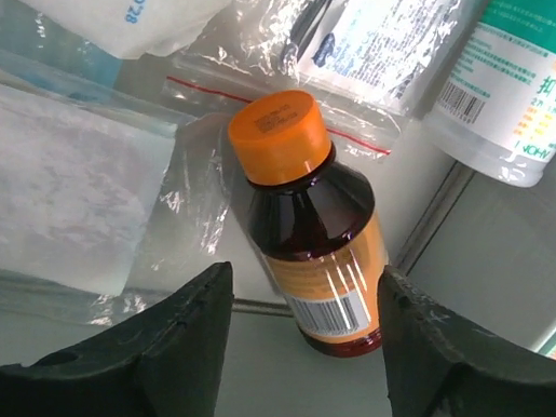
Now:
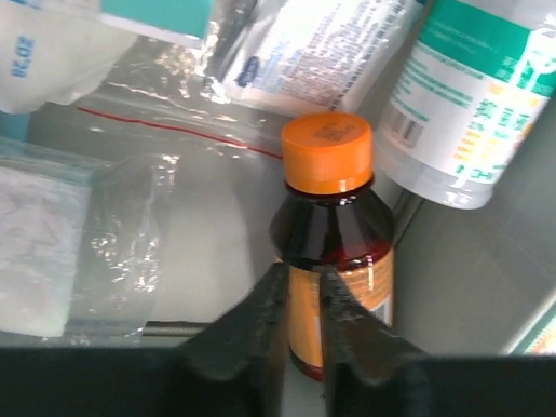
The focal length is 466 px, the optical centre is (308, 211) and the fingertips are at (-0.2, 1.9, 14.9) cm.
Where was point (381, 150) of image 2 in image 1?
[437, 126]
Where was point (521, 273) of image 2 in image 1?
out of view
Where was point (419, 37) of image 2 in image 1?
[482, 19]
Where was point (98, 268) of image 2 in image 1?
[162, 227]
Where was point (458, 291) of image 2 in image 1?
[501, 271]
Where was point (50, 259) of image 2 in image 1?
[125, 212]
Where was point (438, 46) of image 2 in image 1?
[503, 26]
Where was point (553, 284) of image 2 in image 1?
out of view
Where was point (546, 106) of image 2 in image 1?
out of view
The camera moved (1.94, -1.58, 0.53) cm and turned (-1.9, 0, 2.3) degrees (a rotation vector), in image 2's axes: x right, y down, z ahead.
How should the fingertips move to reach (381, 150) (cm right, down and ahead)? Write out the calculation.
Same point in image 1: (437, 126)
Lens distortion: small
Corrected for the turn = (437, 126) rotated by (1.9, 0, -2.3) degrees = (434, 105)
Shift in x = 434 - 381 = 53 px
Pixels from centre = 434 - 308 = 126 px
Depth = (focal length · move right - pixels from centre · move ahead) / shift = (466 · 1.94 - 126 · 0.53) / 53 = (904.04 - 66.78) / 53 = 837.26 / 53 = 15.8 cm
Right of the camera = (x - centre x) · depth / focal length = (381 - 308) · 15.8 / 466 = 2.5 cm
Down from the camera = (y - centre y) · depth / focal length = (150 - 211) · 15.8 / 466 = -2.1 cm
From the fingertips = (right, down, depth) - fingertips = (2.5, -2.1, 15.8) - (-0.2, 1.9, 14.9) = (2.7, -4.0, 0.9) cm
Would the fingertips close on that exact spot? no
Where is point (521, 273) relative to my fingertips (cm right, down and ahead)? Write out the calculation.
Same point in image 1: out of view, so can't triangulate
Depth ≈ 15.1 cm
Right of the camera = (x - centre x) · depth / focal length = (521 - 308) · 15.1 / 466 = 6.9 cm
Down from the camera = (y - centre y) · depth / focal length = (273 - 211) · 15.1 / 466 = 2.0 cm
From the fingertips = (right, down, depth) - fingertips = (6.9, 2.0, 15.1) - (-0.2, 1.9, 14.9) = (7.1, 0.1, 0.2) cm
Would the fingertips close on that exact spot? no
